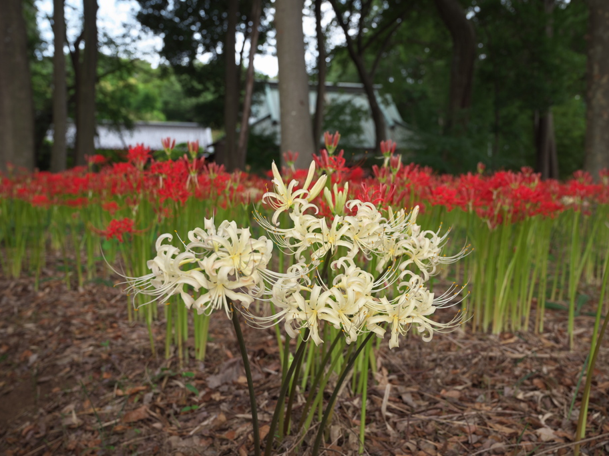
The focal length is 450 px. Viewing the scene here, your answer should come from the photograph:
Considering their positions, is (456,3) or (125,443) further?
(456,3)

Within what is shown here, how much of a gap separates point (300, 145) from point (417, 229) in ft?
12.4

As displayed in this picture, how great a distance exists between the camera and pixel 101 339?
3090mm

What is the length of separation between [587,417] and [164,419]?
1.92m

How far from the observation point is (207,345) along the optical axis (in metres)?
2.74

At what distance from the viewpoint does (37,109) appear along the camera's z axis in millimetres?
19298

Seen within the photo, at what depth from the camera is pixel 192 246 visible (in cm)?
107

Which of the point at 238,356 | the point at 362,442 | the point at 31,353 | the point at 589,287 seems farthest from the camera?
the point at 589,287

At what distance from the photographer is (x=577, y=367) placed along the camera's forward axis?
246 cm

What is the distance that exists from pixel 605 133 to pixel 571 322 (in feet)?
20.7

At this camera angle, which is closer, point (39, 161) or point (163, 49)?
point (163, 49)

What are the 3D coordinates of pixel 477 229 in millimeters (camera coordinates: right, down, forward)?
(1110, 6, 2882)

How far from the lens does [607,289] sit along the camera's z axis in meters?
3.26

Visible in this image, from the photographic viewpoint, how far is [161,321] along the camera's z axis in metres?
3.15

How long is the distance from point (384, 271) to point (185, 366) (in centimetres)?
153

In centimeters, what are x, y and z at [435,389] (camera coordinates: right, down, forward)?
(66, 81, 226)

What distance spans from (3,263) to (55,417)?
8.58ft

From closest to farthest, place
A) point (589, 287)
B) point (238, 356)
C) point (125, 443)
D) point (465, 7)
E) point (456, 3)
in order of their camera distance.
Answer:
point (125, 443), point (238, 356), point (589, 287), point (456, 3), point (465, 7)

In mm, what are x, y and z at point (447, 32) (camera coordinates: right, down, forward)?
(4861, -6677, 15351)

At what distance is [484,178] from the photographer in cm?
491

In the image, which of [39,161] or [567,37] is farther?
[39,161]

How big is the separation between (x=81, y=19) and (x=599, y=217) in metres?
17.3

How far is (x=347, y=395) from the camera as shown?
6.74ft
